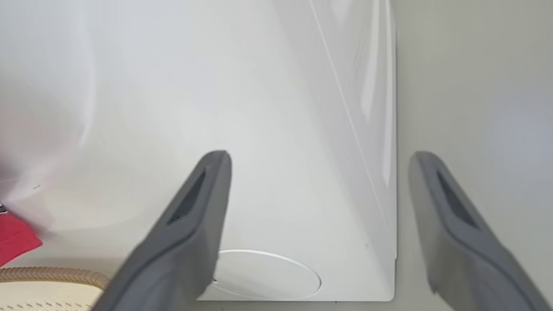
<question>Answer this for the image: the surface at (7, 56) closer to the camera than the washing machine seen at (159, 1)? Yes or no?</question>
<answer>No.</answer>
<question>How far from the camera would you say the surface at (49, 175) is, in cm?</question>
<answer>30.2 cm.</answer>
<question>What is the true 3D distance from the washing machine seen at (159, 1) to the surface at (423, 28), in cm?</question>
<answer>51.4 cm.</answer>
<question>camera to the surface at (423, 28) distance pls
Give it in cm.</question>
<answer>60.4 cm.</answer>
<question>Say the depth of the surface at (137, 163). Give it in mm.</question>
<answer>268 mm.</answer>
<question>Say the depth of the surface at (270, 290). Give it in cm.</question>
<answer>39.7 cm.</answer>
